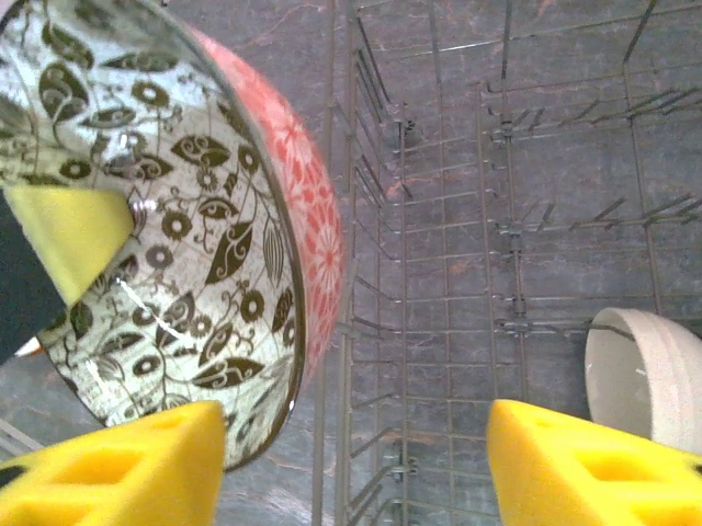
A string stretched from the surface at [536, 509] to the surface at [547, 109] would measure 0.463 m.
From the camera's viewpoint, the closer of the surface at [547, 109] and the surface at [373, 21] is the surface at [547, 109].
The estimated depth of the surface at [522, 423] from the camera is 0.077 m.
The surface at [176, 239] and the surface at [536, 509] differ in depth, and the closer of them is the surface at [536, 509].
The depth of the surface at [461, 75] is 0.487 m.
The surface at [1, 150] lies at roughly 0.123 m from the camera.
